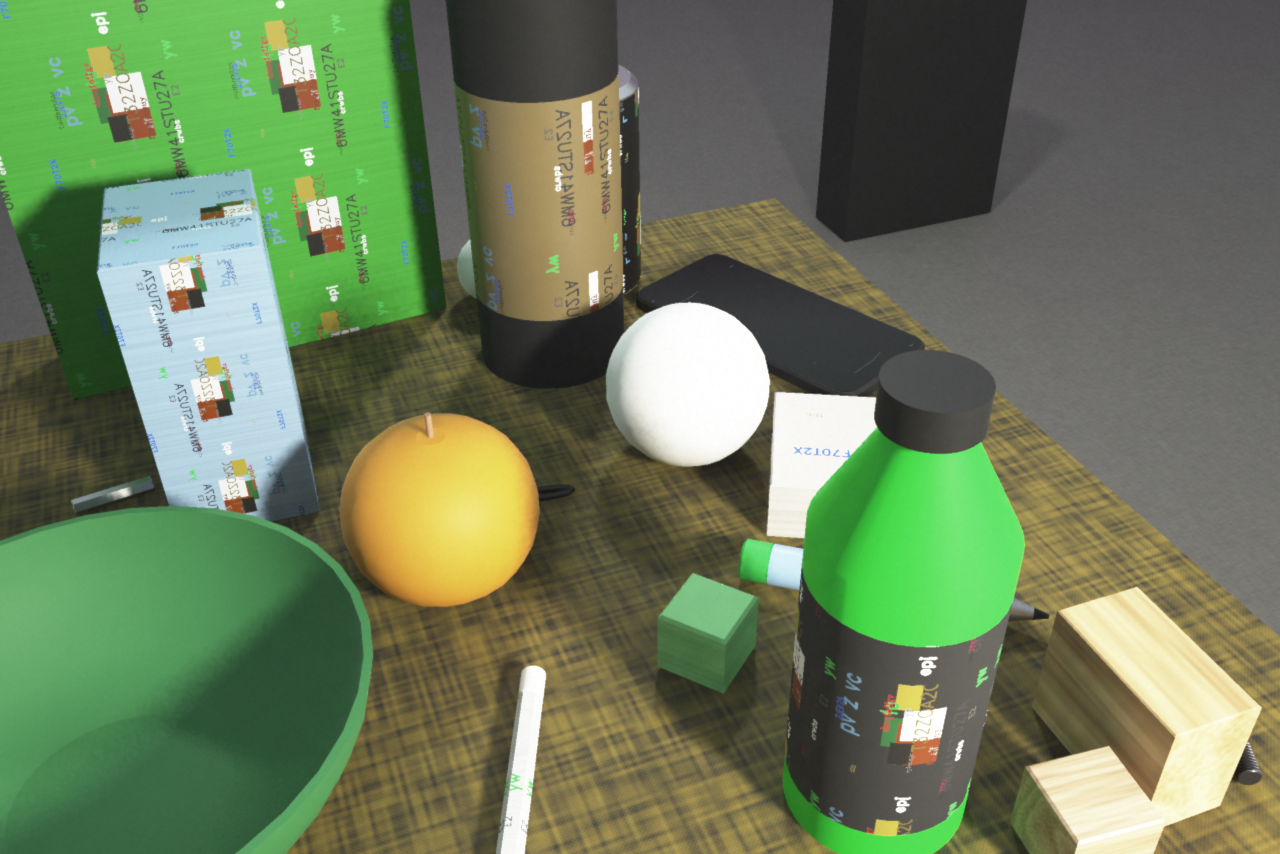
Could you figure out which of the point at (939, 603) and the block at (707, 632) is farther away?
The block at (707, 632).
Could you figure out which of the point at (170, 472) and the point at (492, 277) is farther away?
The point at (492, 277).
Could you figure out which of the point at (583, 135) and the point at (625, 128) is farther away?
The point at (625, 128).
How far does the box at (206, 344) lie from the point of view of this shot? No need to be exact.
About 47 centimetres.
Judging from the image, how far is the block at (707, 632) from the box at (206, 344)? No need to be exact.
About 23 centimetres.
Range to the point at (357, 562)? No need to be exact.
About 46 centimetres.
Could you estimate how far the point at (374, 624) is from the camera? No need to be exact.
About 48 centimetres.
